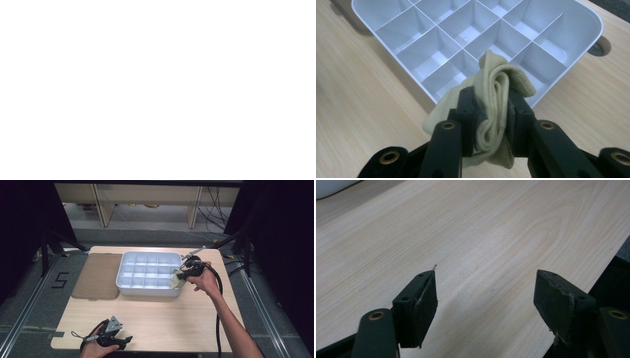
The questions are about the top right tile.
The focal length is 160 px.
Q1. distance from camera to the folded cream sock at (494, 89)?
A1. Close to 87 mm.

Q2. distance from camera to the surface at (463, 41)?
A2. Close to 297 mm.

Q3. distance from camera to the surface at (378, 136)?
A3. Close to 248 mm.

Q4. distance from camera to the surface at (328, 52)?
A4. Close to 306 mm.

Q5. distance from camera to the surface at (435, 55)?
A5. Close to 289 mm.

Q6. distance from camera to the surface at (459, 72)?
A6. Close to 272 mm.

